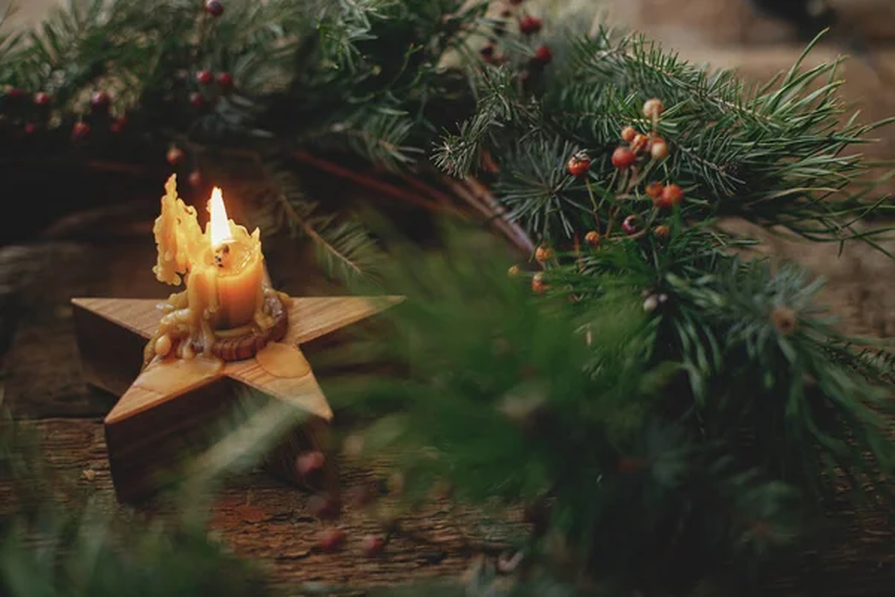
1. width of the wooden star candle holder? A rough figure will do. Spell it out.
Eleven centimetres.
2. width of the lit candle @ (206, 278)? A rough figure will do. Spell it out.
Four centimetres.
3. width of the berry cluster @ (624, 191)? A rough figure will do. Spell it out.
Four centimetres.
4. Range to the candle flame? A rough figure will do. Spell it out.
Fifty-two centimetres.
5. What is the longest dimension of the lit candle @ (206, 278)? A rough figure will do. Spell it out.
Six centimetres.
6. The candle flame length? A rough figure will do. Spell it out.
Two centimetres.
7. Taking depth into account, what's the distance between the lit candle @ (206, 278) and the candle flame @ (218, 220)? A rough figure will do. Spell it out.
Two centimetres.
